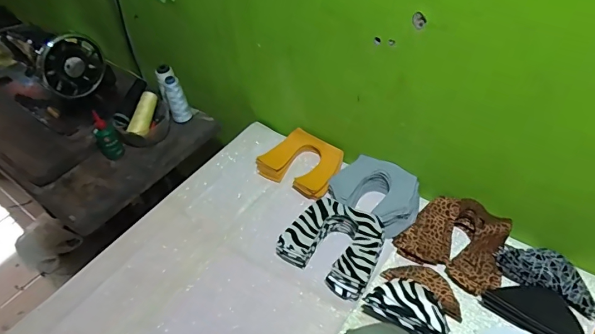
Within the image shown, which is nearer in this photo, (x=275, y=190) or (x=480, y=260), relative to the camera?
(x=480, y=260)

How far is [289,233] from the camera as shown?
697mm

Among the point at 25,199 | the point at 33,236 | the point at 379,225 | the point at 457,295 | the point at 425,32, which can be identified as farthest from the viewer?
the point at 25,199

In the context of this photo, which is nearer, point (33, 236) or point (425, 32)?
point (425, 32)

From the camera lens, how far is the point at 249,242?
75.0 centimetres

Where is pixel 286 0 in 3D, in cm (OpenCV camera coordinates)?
(-1.8, -27.7, 68.9)

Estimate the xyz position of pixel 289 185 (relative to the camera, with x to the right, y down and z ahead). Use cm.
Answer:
(-1.5, 3.7, 82.5)

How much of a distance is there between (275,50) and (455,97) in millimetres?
341

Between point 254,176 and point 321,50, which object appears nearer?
point 321,50

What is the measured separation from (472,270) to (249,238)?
1.237ft

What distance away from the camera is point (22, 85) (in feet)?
3.45

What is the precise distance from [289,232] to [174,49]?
0.58m

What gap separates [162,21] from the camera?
37.94 inches

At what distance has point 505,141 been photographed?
629 millimetres

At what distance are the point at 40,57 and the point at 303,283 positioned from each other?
0.64 metres

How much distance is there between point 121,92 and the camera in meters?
1.03

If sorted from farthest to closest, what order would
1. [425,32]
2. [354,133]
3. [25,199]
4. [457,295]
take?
[25,199] > [354,133] > [457,295] > [425,32]

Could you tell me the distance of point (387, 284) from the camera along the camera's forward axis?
23.69 inches

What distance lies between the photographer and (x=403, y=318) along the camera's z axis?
0.58m

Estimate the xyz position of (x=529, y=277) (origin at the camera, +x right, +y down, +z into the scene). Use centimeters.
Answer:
(35.4, 16.9, 63.3)

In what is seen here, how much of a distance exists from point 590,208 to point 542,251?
0.326 feet

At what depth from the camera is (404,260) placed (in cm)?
69.3

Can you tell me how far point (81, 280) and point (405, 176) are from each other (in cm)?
58.7
